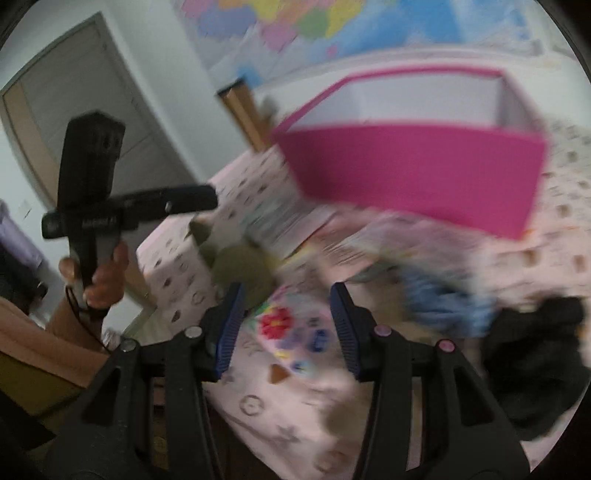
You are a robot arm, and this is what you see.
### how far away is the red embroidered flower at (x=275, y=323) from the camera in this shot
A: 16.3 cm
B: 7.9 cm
A: 16.3 cm

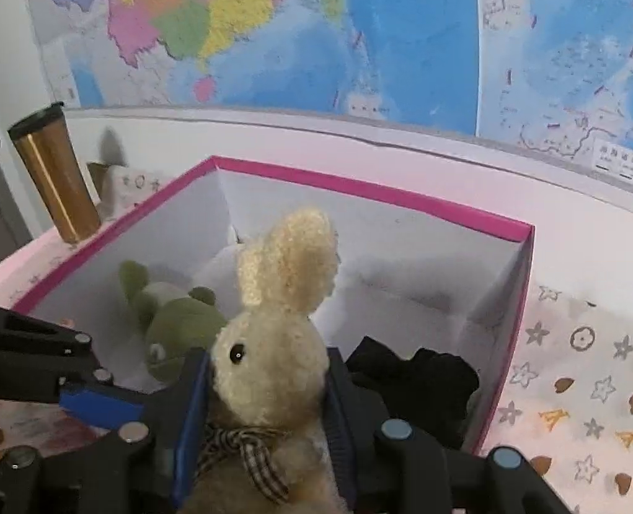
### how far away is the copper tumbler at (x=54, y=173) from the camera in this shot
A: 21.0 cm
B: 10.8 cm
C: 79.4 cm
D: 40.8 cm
D: 40.8 cm

